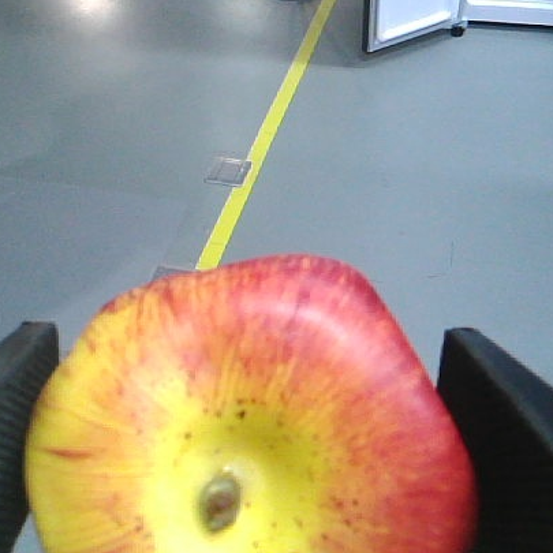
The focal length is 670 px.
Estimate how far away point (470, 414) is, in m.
0.105
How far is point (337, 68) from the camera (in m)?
2.324
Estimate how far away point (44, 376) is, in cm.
10.7
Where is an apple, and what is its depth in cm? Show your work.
Position in the image: (247, 407)
Opposite edges: (36, 404), (443, 404)
Size in pixels = 443 - 36 = 407 px
Actual size ≈ 6.1 cm
Distance from the camera = focal length × actual size / size in pixels = 670 × 6.1 / 407 = 10.0 cm
